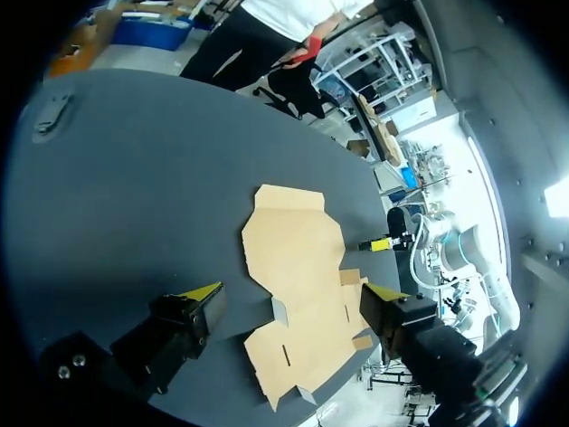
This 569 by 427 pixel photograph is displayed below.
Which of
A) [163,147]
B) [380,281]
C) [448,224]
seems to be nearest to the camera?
[163,147]

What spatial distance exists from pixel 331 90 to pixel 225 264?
3097mm

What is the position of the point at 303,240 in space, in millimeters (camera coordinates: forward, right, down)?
(356, 36, 50)

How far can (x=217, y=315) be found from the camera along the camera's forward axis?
3.51 inches

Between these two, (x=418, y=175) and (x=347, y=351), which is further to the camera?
(x=418, y=175)

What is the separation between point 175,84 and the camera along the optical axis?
10.17 inches

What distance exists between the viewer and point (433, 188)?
352.5 centimetres

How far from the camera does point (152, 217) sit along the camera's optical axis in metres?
0.193

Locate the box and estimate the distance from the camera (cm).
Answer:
[299, 287], 31.3 cm

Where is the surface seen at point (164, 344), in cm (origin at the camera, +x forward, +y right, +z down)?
(4.6, -4.4, 4.6)

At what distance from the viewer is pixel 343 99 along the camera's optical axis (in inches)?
103.20

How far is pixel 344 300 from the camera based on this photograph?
0.383 m

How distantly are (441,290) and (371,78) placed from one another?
4.255 m

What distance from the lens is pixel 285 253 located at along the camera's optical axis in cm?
31.7

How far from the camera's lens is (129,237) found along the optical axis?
166mm

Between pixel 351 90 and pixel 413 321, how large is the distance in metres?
3.287

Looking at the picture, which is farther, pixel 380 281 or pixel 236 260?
pixel 380 281

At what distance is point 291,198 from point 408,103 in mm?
3915
